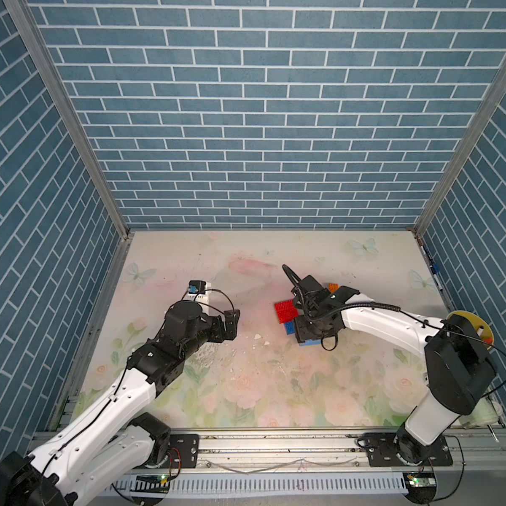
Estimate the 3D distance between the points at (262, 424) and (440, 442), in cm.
44.1
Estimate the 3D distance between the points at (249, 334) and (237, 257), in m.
0.310
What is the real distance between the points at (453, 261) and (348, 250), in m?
0.350
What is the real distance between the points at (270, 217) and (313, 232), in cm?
18.7
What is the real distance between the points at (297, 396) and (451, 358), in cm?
47.6
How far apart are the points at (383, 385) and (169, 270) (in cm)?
77.3
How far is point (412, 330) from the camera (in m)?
0.515
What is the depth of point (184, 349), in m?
0.619
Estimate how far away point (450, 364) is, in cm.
46.0
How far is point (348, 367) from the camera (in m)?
0.892
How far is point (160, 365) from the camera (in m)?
0.557
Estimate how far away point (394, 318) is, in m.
0.552
